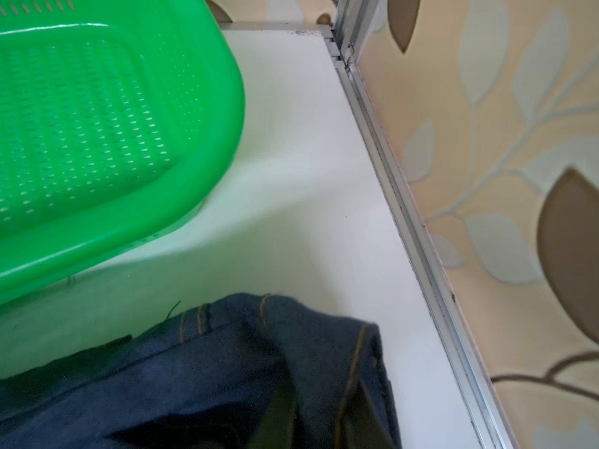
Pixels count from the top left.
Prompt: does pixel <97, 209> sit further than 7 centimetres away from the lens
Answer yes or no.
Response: Yes

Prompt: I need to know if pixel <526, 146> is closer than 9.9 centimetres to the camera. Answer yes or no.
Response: No

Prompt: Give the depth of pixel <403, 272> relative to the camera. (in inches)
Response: 8.1 inches

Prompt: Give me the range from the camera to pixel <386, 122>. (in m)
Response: 0.314 metres

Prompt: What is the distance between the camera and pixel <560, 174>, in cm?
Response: 15.4 centimetres

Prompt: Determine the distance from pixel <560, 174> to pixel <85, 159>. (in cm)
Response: 33.0 centimetres

